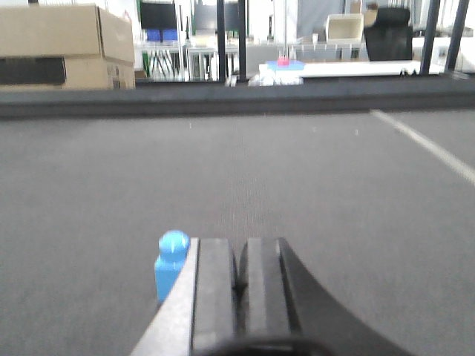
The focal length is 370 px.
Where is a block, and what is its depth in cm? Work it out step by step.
Position in the image: (171, 262)
Endpoints: (163, 300), (176, 230)
Size in pixels = √((176 - 163)² + (300 - 230)²) = 71 px
Actual size ≈ 6.2 cm
Distance = focal length · actual size / size in pixels = 370 · 6.2 / 71 = 32.3 cm
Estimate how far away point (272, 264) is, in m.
0.102
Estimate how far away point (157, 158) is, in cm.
70.8
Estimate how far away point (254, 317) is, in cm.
8.3
